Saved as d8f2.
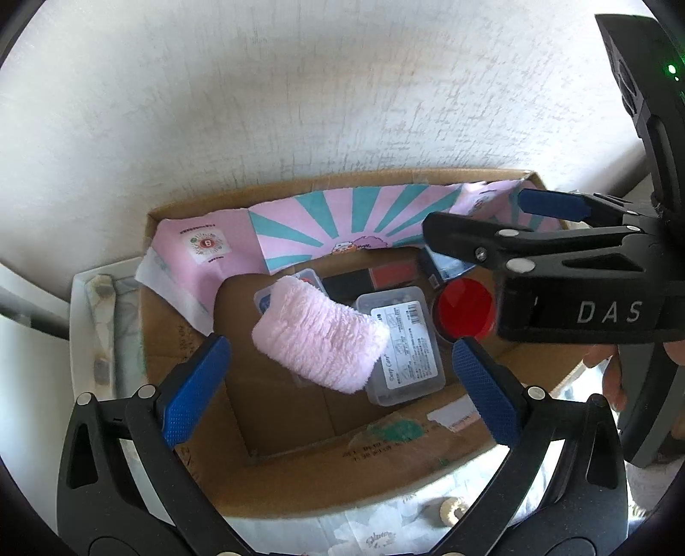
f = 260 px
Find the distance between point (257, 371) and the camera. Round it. 7 in
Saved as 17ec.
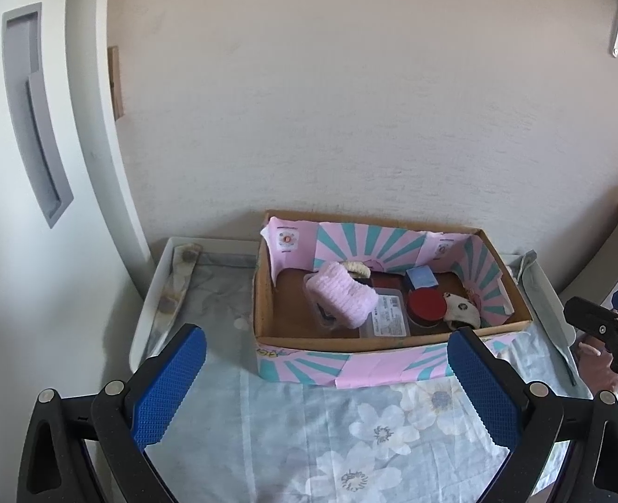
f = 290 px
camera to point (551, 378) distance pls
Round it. 13 in
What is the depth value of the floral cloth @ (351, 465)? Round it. 10 in
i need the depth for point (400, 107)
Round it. 11 in
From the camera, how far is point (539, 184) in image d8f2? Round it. 8 in
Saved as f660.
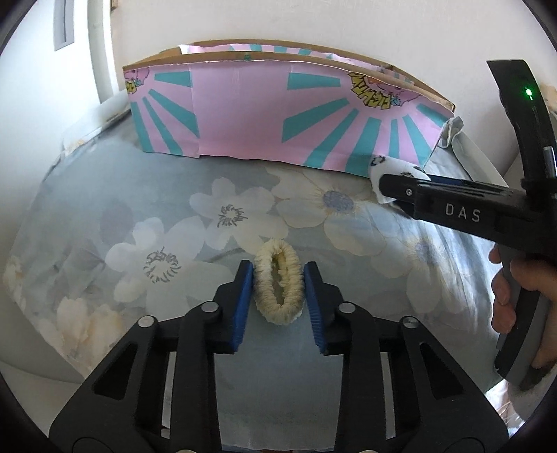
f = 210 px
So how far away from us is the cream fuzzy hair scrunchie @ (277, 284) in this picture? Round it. 5 in
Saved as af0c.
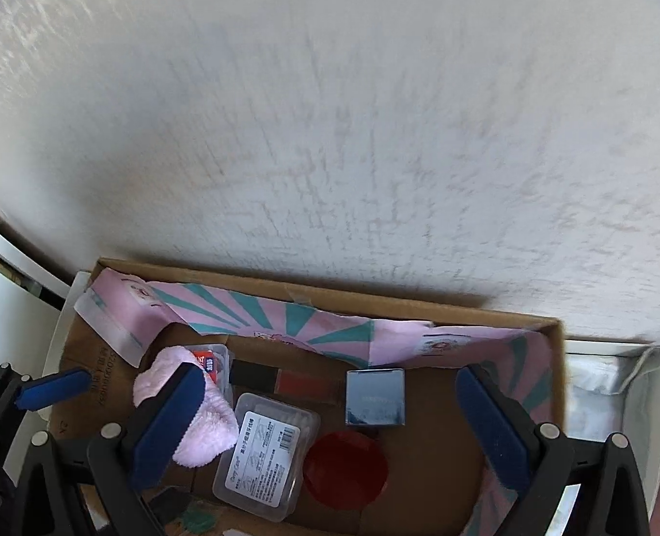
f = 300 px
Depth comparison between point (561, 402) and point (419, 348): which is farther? Point (419, 348)
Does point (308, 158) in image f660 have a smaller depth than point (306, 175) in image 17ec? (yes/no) Yes
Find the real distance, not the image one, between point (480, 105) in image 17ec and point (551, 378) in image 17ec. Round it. 18 in
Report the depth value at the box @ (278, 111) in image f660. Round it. 7 in
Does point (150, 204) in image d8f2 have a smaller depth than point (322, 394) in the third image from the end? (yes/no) Yes
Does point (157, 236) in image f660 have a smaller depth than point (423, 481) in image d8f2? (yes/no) No
